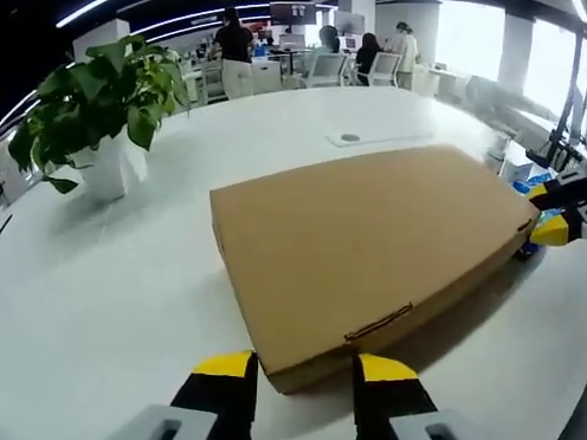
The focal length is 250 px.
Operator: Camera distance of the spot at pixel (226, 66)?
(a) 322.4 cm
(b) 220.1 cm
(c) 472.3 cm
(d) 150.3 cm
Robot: (b) 220.1 cm
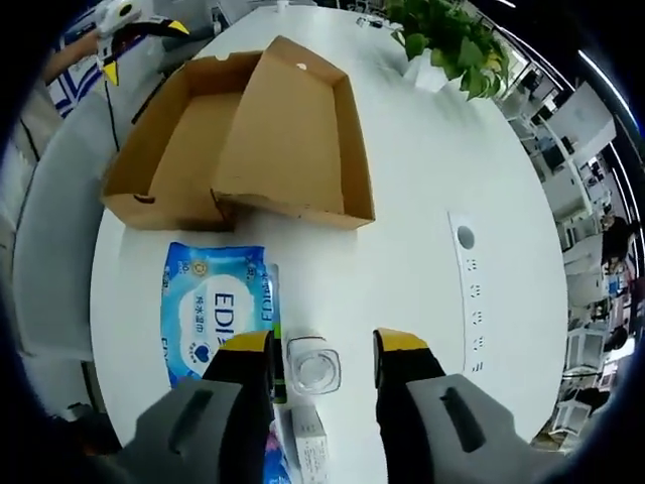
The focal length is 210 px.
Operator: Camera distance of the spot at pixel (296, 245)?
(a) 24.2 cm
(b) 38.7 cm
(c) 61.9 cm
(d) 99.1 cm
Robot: (a) 24.2 cm
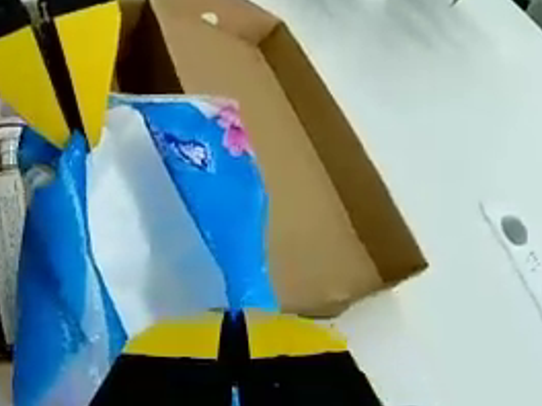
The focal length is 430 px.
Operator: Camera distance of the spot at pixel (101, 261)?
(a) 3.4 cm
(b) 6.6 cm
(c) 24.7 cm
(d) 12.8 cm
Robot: (d) 12.8 cm
